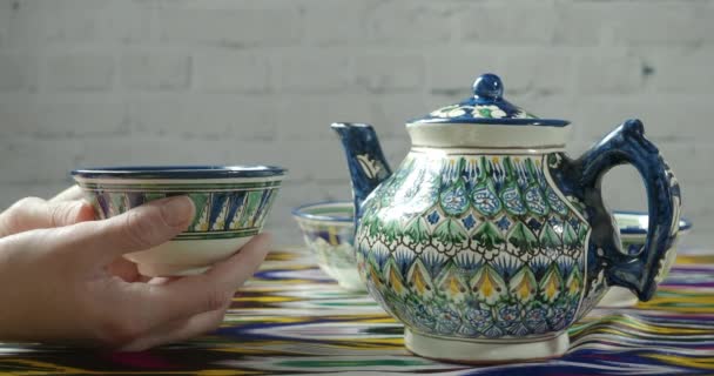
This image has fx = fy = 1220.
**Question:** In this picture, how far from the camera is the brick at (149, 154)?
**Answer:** ~149 centimeters

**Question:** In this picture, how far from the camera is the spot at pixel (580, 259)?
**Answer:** ~67 centimeters

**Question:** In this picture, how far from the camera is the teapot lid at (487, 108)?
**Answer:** ~69 centimeters

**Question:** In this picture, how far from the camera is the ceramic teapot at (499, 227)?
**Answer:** ~65 centimeters

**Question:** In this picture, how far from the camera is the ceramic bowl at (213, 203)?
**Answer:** ~68 centimeters

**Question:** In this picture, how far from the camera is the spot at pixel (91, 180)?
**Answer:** ~68 centimeters

